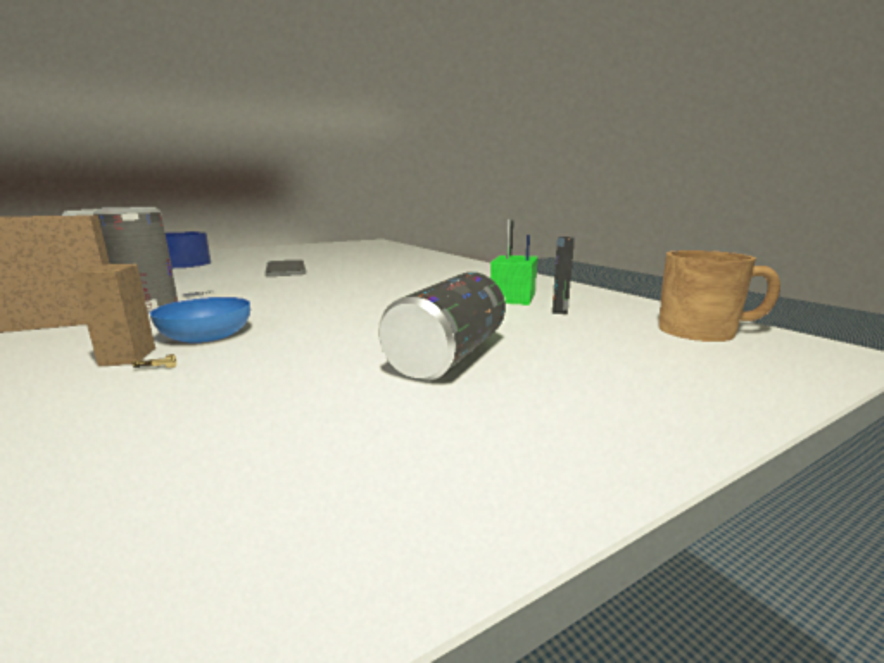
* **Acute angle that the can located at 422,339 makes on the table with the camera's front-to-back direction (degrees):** 27
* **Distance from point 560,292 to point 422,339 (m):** 0.25
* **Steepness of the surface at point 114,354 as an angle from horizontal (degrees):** 90
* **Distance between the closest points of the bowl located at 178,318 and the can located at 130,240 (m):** 0.10
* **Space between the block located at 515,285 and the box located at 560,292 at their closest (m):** 0.03
